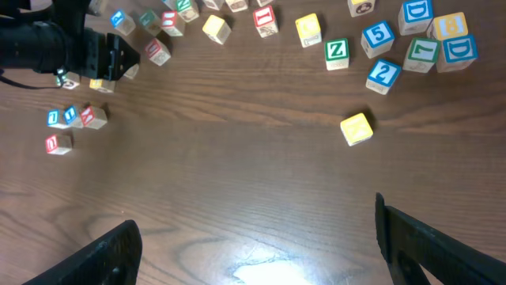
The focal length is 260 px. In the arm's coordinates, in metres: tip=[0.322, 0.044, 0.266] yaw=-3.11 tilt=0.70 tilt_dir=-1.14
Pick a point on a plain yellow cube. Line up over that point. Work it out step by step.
Plain yellow cube: at (356, 127)
Spot straight below the gripper: (314, 207)
Gap right in the image ≈ 0.058 m
Gap up in the image ≈ 0.099 m
Image right, in the arm's axes = (cos(yaw), sin(yaw)) = (cos(-3.11), sin(-3.11)) = (-1.000, -0.032)
Image up, in the arm's axes = (-sin(yaw), cos(yaw)) = (0.032, -1.000)
Move = gap right × image right + gap up × image up = 0.058 × (-1.000, -0.032) + 0.099 × (0.032, -1.000) = (-0.055, -0.101) m
Target = tip + move = (0.322, 0.044) + (-0.055, -0.101) = (0.267, -0.057) m
Distance to move = √((-0.055)² + (-0.101)²) = 0.115 m
Lined up before the move (within 0.02 m)? 0.115 ≥ 0.02, so no
